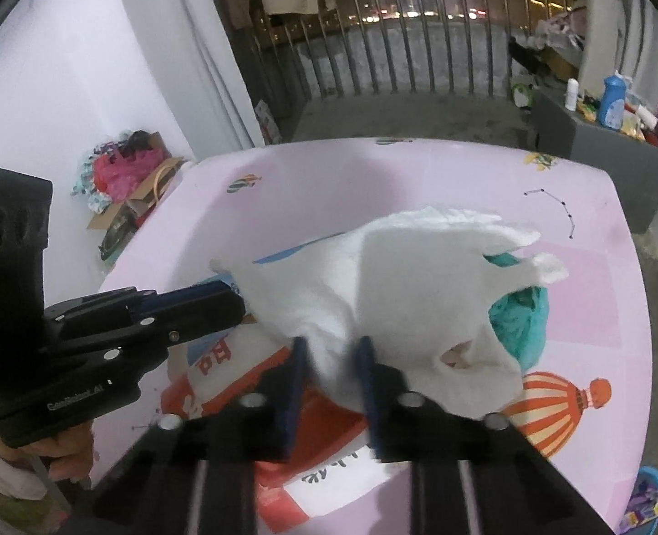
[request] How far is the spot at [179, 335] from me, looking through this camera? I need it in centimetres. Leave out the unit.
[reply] 11.0
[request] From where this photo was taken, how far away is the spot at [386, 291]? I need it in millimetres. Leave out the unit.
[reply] 139
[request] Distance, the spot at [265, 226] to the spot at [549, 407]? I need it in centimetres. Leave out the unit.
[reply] 30.6
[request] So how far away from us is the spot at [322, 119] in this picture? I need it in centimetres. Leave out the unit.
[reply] 177.6
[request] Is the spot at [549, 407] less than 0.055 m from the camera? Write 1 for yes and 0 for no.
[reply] 0
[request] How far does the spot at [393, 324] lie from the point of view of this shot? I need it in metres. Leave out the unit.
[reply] 0.130
